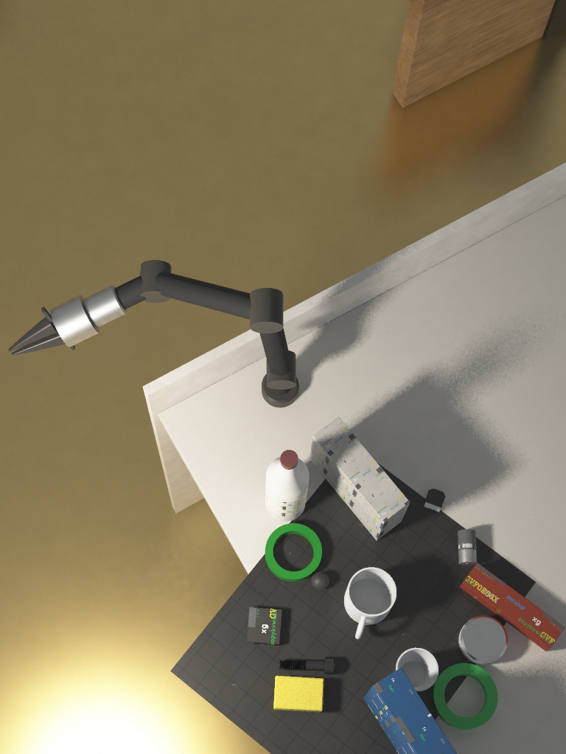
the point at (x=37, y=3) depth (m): 3.81
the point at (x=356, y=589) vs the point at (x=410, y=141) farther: point at (x=410, y=141)
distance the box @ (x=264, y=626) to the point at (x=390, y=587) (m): 0.24
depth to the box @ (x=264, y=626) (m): 2.42
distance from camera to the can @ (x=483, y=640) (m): 2.41
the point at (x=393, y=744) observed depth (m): 2.36
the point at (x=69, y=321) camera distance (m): 2.34
